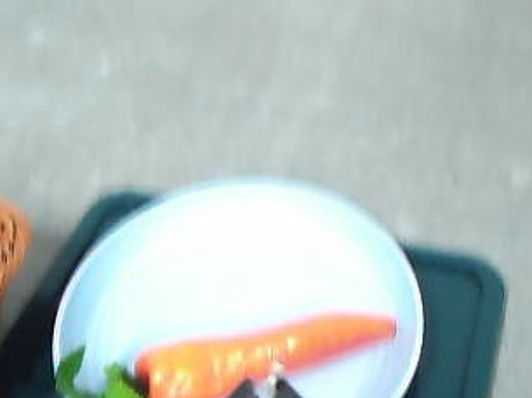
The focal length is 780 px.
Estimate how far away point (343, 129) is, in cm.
56.2
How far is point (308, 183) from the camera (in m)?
0.529
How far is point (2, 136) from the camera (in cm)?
58.6
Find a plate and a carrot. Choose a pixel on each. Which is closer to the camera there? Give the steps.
Plate: pixel (242, 254), depth ≈ 47.5 cm
Carrot: pixel (192, 372), depth ≈ 38.5 cm
Comparison: 38.5 < 47.5
Closer: carrot
